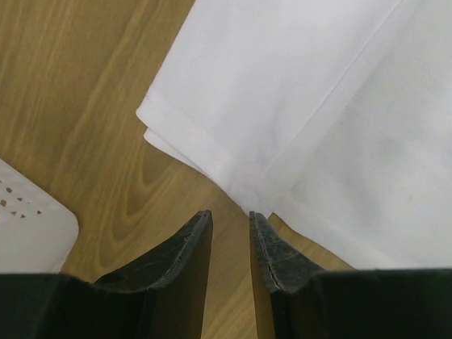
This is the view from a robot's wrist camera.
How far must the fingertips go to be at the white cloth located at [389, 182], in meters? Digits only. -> 0.09
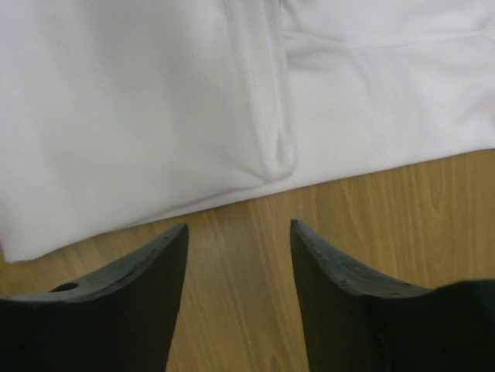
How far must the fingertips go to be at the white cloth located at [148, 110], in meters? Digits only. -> 0.09
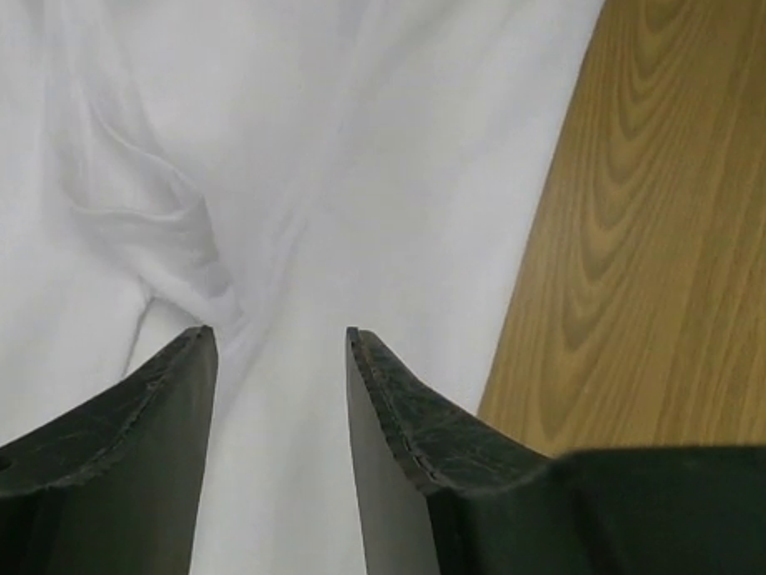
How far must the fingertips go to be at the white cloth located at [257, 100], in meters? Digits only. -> 0.13
